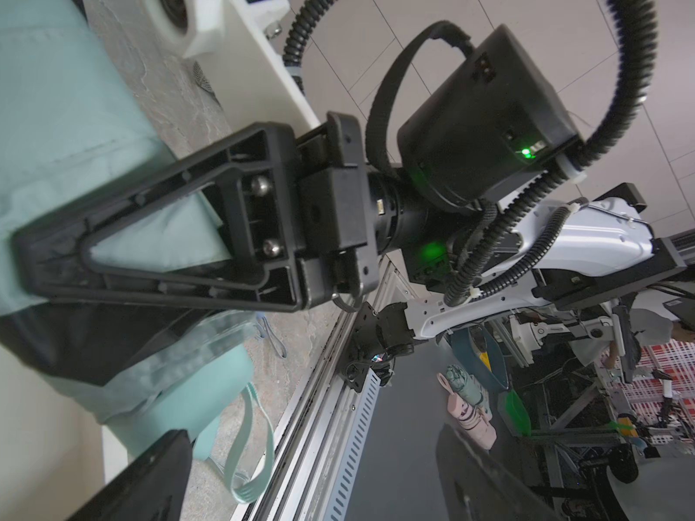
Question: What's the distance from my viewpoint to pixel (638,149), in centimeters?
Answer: 60.3 centimeters

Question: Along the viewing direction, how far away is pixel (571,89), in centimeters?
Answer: 57.4 centimeters

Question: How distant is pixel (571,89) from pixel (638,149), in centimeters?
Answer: 16.5 centimeters

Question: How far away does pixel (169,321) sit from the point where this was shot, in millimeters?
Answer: 94 millimeters

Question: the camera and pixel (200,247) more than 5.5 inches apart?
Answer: No

